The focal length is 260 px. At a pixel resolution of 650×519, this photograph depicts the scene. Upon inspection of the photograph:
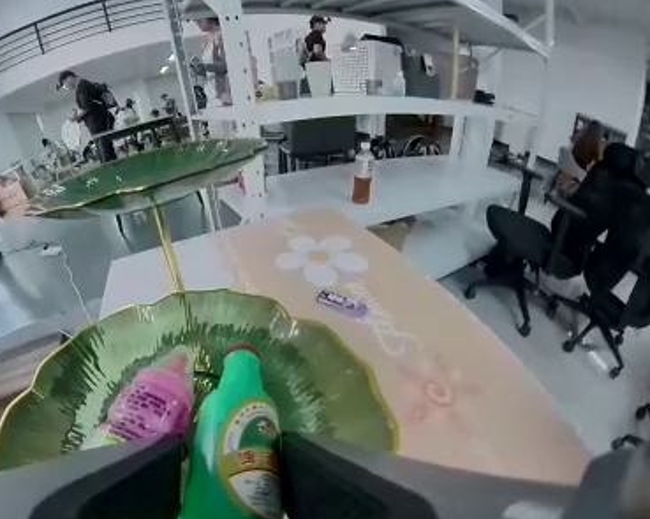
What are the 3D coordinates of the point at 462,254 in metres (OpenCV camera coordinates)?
(0.894, -0.051, 1.777)

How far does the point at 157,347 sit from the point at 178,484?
96 mm

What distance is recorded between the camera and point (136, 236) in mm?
1676

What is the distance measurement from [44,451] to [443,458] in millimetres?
354

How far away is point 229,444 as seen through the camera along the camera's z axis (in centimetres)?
8.4

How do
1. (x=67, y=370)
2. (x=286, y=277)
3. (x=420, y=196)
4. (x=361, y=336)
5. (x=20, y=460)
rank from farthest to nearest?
(x=420, y=196) > (x=286, y=277) > (x=361, y=336) > (x=67, y=370) > (x=20, y=460)

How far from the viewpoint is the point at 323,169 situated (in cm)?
141.5

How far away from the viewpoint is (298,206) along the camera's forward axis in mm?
998

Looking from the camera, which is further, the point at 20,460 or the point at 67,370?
the point at 67,370

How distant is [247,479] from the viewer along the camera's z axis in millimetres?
80

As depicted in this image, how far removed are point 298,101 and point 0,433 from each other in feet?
2.556

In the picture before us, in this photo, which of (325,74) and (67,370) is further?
(325,74)

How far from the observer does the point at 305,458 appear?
0.083 meters

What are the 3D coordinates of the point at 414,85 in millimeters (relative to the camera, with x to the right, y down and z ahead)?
(374, -665, 999)

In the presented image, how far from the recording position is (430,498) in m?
0.052

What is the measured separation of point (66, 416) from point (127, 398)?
0.069m

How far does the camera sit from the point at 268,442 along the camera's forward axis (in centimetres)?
9.2

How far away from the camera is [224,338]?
15.0 cm

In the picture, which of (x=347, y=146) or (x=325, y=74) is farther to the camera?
(x=347, y=146)

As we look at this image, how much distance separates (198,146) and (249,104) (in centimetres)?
46.9

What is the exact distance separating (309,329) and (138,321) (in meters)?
0.116

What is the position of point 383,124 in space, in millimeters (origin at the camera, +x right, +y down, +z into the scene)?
(904, -1948, 3905)

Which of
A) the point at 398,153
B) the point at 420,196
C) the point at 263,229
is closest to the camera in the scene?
the point at 263,229
